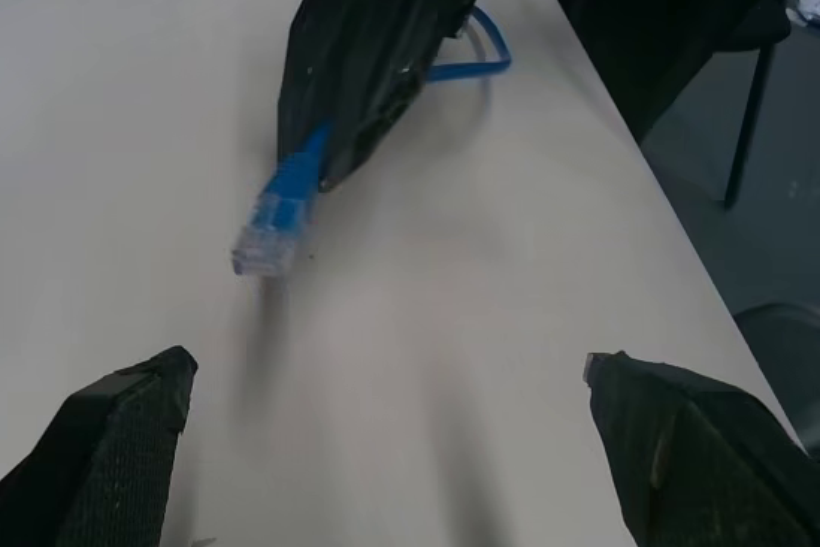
need width of the plug
Report lengths in mm.
Answer:
Probably around 12 mm.
